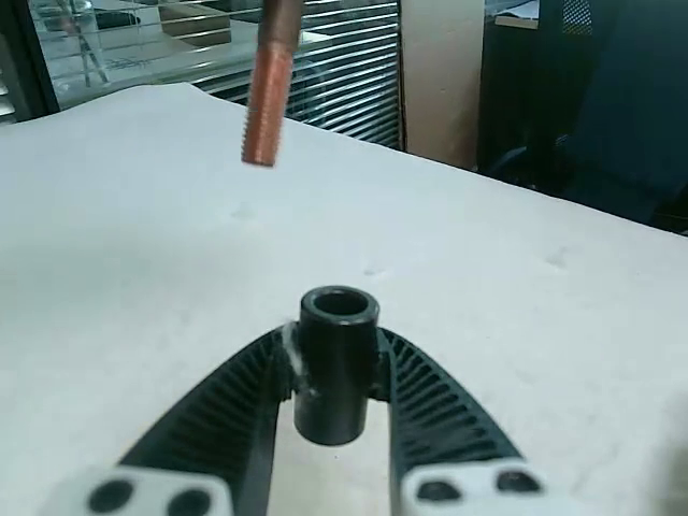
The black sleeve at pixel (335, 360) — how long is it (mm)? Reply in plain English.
The longest visible dimension of the black sleeve at pixel (335, 360) is 43 mm.
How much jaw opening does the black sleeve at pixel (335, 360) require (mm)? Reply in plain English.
The width of the black sleeve at pixel (335, 360) is 23 mm.
